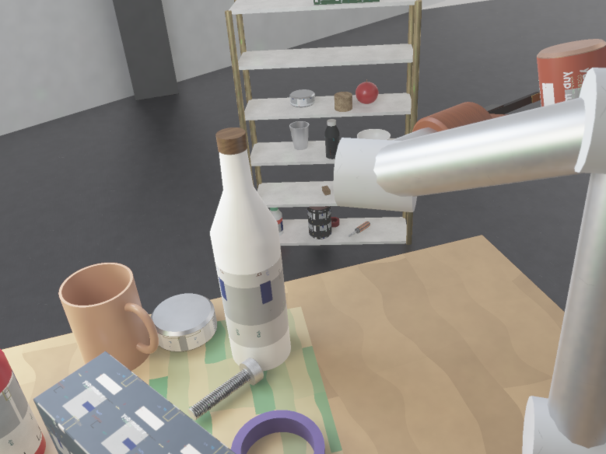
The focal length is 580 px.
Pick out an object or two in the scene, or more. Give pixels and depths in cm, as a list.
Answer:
- bottle (249, 261): 62.5 cm
- can (184, 322): 74.8 cm
- bolt (225, 389): 66.7 cm
- mug (108, 317): 67.8 cm

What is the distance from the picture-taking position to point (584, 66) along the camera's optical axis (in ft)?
2.082

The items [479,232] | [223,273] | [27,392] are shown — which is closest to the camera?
[223,273]

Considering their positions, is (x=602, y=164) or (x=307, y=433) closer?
(x=602, y=164)

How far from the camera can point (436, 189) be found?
0.498 metres

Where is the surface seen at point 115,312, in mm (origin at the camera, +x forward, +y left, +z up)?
(680, 221, -101)

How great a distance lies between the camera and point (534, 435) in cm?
46.2

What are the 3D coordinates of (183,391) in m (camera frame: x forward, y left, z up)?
(0.695, 0.143, -0.198)

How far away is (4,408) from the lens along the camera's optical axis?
0.569 meters

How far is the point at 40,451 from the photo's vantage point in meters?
0.628

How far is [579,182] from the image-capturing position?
2411mm

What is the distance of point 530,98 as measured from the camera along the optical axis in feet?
2.305

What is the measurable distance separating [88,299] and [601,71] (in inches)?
24.90

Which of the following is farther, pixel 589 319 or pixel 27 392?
pixel 27 392

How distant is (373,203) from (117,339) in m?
0.362

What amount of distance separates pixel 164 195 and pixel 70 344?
1.824 m

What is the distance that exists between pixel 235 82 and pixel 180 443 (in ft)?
5.113

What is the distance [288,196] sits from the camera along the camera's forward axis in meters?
2.110
